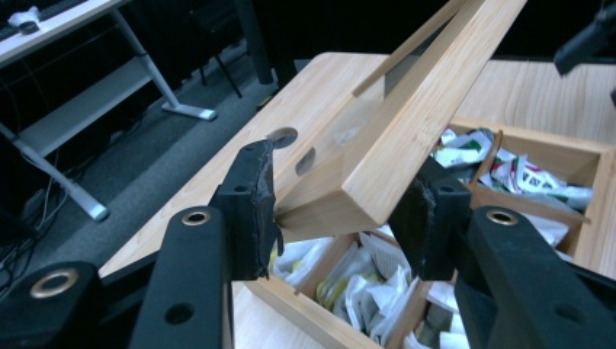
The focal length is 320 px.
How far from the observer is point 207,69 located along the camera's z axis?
238.1 cm

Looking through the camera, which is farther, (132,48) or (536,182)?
(132,48)

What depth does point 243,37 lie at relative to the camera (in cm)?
257.5

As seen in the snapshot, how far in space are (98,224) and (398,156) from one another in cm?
172.7

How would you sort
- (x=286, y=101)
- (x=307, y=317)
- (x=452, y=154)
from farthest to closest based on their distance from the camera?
(x=286, y=101) > (x=452, y=154) > (x=307, y=317)

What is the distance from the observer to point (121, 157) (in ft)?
5.964

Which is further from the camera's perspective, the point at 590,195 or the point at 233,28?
the point at 233,28

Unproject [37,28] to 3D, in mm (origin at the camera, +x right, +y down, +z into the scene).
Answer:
(-1075, -581, 1244)

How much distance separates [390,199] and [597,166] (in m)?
0.247

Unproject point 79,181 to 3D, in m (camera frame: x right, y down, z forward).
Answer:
(-1.287, 0.035, 1.761)

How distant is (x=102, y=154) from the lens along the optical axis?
1.900m

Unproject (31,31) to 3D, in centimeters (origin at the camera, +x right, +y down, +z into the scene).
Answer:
(-109.2, -56.6, 123.8)

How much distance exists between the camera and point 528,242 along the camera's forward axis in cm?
6.2

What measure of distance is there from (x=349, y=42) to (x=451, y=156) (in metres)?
1.154

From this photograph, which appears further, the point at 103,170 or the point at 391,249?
the point at 103,170

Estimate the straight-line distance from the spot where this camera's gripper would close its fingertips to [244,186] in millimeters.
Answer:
40

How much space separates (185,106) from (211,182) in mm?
1723

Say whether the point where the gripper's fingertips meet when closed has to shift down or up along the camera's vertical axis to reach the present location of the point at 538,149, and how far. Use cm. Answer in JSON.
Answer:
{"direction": "up", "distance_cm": 2.3}

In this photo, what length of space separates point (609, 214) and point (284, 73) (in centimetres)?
153.1

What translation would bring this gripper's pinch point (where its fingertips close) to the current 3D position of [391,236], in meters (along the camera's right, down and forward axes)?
(0.052, 0.043, 0.121)

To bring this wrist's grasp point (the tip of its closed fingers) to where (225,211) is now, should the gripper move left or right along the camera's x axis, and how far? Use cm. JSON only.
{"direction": "left", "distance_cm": 3.0}

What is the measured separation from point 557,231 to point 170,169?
1.654 meters

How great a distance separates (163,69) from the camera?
2.157 m

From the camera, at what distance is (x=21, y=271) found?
1370mm

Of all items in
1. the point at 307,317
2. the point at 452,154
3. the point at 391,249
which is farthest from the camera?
the point at 452,154

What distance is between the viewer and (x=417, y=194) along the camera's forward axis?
8.4cm

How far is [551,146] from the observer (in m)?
0.253
